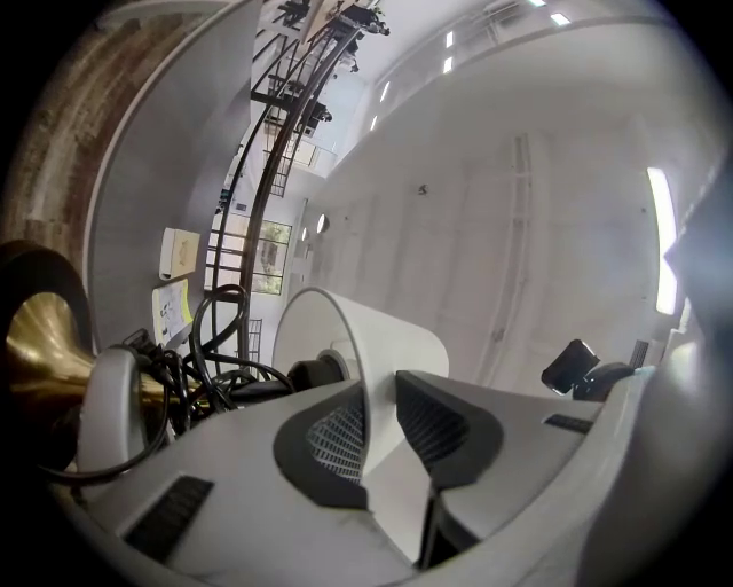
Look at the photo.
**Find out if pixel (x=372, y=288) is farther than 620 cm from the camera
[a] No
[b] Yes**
a

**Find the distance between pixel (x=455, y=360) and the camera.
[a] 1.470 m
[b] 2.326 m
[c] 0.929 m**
b

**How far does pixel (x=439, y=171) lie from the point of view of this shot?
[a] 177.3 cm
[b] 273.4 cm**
b

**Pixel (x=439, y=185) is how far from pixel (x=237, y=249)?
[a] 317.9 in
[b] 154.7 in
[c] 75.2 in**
a

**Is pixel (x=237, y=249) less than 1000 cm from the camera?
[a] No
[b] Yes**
b

